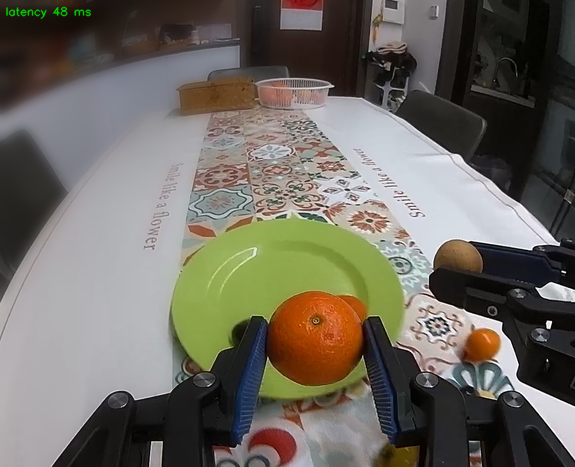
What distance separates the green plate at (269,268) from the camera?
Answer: about 0.313 metres
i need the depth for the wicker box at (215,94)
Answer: about 0.878 metres
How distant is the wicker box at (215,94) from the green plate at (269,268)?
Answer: about 0.780 metres
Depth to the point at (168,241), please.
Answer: about 0.365 metres
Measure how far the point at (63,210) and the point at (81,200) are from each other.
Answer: about 0.043 metres
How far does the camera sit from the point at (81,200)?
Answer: about 0.470 metres
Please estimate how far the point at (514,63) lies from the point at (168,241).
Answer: about 3.211 metres
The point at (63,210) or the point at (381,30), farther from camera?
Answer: the point at (381,30)
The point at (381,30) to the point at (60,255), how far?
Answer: about 2.413 metres
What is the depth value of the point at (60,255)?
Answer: about 0.346 metres
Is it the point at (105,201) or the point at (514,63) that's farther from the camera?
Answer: the point at (514,63)
